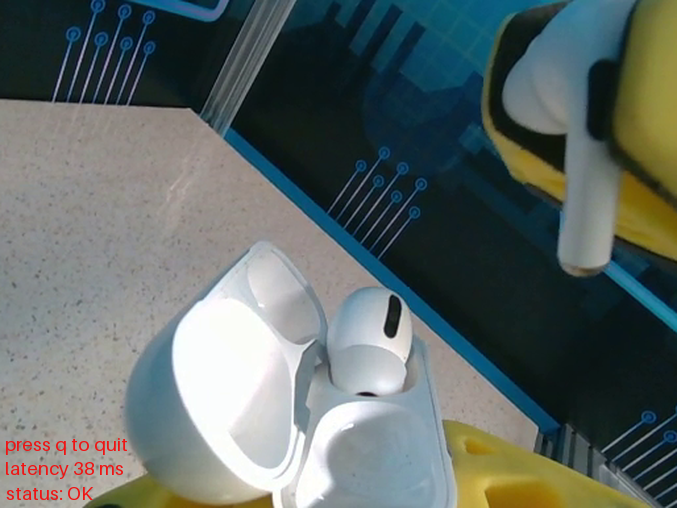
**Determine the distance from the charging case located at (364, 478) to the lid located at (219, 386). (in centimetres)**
2.2 cm

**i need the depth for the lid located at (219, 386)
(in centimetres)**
6.0 cm

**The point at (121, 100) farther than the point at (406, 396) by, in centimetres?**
63.3 cm

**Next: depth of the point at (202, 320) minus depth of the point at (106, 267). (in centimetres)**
-40.4 cm

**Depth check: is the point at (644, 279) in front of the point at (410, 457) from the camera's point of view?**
nope

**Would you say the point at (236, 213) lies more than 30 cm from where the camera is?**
yep

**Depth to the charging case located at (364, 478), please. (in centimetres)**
6.3 cm

